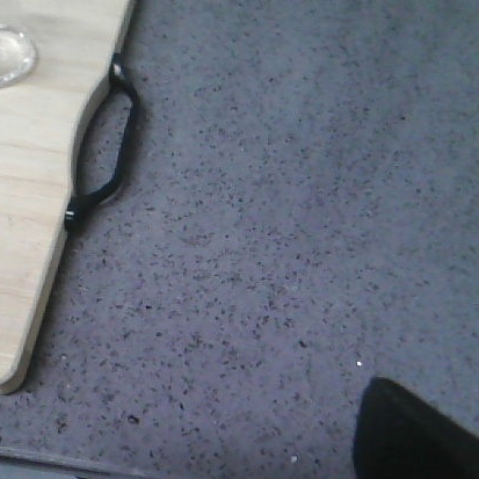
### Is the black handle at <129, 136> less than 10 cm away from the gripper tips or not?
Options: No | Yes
No

